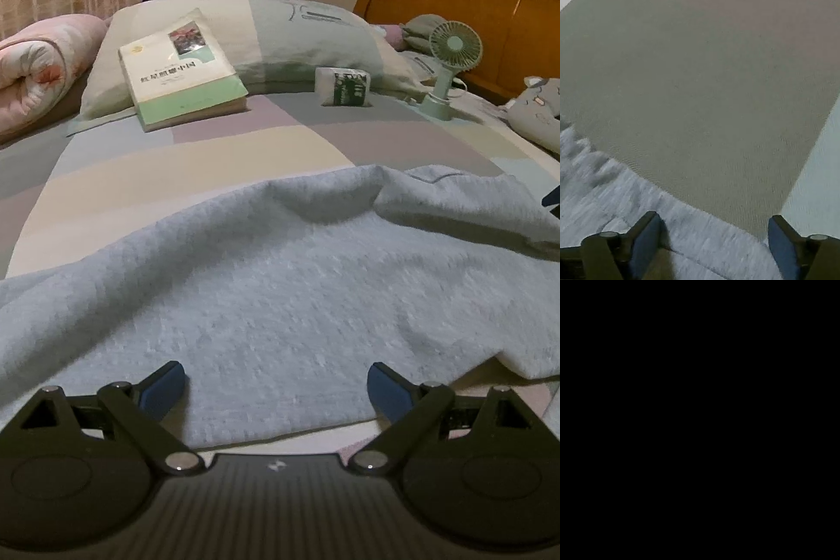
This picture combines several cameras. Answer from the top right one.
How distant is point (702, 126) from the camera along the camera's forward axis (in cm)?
19.3

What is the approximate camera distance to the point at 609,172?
0.158 m

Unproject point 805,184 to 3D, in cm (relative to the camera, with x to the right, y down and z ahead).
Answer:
(5.8, 2.4, 17.2)

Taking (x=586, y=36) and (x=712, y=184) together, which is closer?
(x=712, y=184)

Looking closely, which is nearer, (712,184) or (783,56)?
(712,184)

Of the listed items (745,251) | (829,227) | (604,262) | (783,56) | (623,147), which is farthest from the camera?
(783,56)

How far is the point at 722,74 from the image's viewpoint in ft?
0.689

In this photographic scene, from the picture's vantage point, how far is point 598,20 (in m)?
0.245

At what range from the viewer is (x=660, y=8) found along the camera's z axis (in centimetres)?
24.5

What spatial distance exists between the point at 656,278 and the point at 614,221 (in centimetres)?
3.5

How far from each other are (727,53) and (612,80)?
0.081 m

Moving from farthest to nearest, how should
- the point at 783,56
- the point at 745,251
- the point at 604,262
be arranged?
the point at 783,56
the point at 745,251
the point at 604,262

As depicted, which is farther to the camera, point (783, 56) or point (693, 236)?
point (783, 56)

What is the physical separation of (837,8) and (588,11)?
20.9cm

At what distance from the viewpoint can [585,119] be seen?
0.660ft

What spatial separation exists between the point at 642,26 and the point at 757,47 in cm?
8.9

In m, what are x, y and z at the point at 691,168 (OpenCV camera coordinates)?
(-0.005, 0.016, 0.181)

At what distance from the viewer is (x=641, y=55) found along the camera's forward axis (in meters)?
0.222

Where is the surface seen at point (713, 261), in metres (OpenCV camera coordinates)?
(0.006, 0.053, 0.134)

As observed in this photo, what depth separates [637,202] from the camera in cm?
15.2

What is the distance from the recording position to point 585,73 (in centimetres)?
22.0

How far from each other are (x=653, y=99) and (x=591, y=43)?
7.8cm
